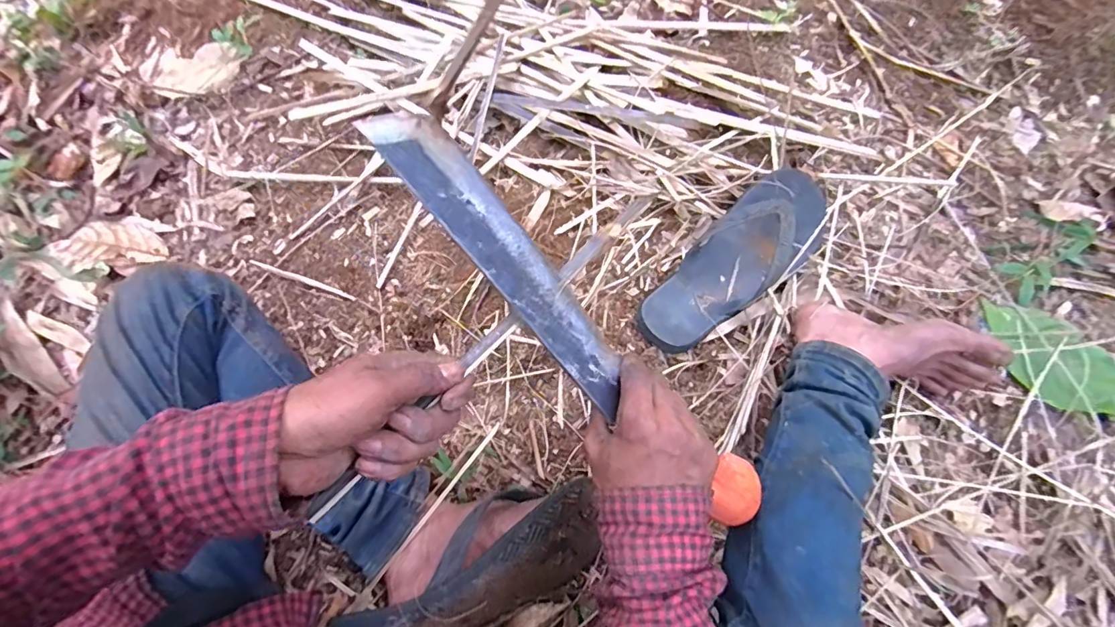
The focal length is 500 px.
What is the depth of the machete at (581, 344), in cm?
33.7
